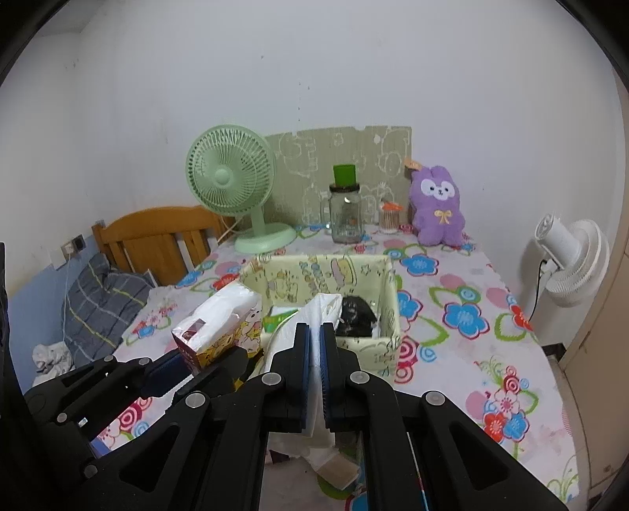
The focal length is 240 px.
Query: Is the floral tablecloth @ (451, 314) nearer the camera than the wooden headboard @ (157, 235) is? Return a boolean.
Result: True
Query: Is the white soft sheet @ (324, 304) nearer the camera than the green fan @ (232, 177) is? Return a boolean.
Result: True
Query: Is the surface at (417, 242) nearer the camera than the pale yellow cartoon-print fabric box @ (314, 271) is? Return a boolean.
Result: False
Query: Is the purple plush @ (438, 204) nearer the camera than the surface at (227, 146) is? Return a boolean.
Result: False
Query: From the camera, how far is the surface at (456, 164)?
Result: 53.9 centimetres.
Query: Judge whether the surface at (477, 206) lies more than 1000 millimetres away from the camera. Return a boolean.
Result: False
